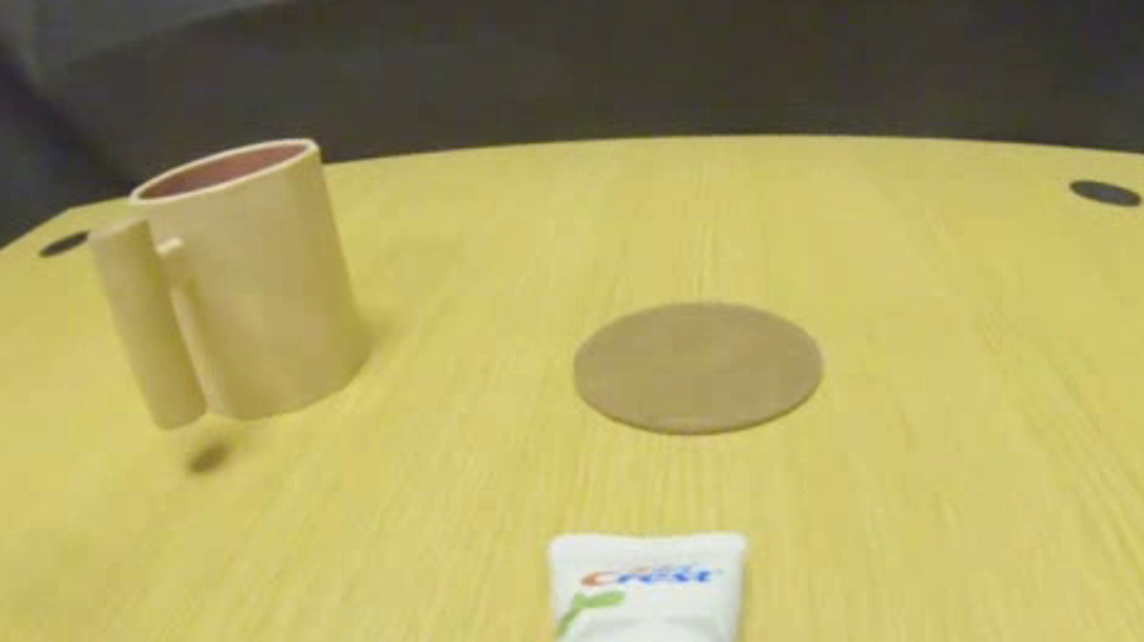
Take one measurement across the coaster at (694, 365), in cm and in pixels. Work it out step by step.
True size ≈ 9.5 cm
Edge pixels: (572, 378), (822, 359)
Size in pixels = √((822 − 572)² + (378 − 359)²) = 251 px
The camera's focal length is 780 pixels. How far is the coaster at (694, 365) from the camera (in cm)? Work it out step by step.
Distance = focal length × true size ÷ size in pixels = 780 × 9.5 ÷ 251 = 29.5 cm
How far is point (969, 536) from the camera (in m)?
0.205
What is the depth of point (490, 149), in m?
0.618
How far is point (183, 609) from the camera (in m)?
0.191
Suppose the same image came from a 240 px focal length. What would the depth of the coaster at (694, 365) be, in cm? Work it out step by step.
Distance = focal length × true size ÷ size in pixels = 240 × 9.5 ÷ 251 = 9.1 cm
